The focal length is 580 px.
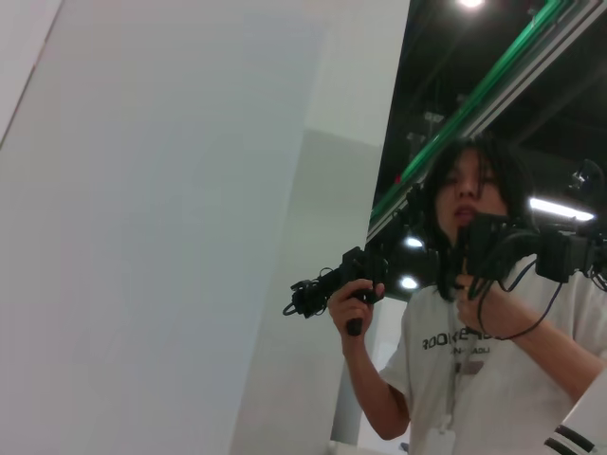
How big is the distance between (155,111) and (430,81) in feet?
12.68

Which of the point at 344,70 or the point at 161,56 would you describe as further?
the point at 344,70

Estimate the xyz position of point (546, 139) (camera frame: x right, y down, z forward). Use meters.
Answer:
(1.896, -0.687, 4.433)

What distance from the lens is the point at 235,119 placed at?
2.700 ft

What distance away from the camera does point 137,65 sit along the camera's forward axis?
81.4 cm

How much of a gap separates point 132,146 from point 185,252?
0.16 m

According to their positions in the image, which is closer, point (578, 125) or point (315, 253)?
point (315, 253)

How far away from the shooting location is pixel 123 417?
679 millimetres

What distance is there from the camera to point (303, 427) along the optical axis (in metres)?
1.74

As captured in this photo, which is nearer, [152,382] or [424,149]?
[152,382]

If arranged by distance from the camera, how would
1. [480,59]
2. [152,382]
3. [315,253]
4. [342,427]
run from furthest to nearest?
[480,59] → [342,427] → [315,253] → [152,382]

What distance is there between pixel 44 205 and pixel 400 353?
0.79 metres

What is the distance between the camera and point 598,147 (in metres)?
4.36

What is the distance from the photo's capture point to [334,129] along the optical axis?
203.4 centimetres

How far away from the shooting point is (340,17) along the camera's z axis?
2.17 m

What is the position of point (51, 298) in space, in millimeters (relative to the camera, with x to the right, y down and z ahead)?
(-294, 82, 699)

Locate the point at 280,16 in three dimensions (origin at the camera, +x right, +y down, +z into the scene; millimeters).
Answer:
(-26, -327, 890)

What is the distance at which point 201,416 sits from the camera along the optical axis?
0.70 m

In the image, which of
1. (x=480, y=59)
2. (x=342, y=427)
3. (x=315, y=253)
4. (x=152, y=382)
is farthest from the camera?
(x=480, y=59)

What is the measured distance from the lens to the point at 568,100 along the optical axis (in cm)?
388.0

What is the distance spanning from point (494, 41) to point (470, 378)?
3352 millimetres

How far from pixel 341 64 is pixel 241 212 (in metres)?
1.47

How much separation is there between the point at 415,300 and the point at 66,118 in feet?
2.63
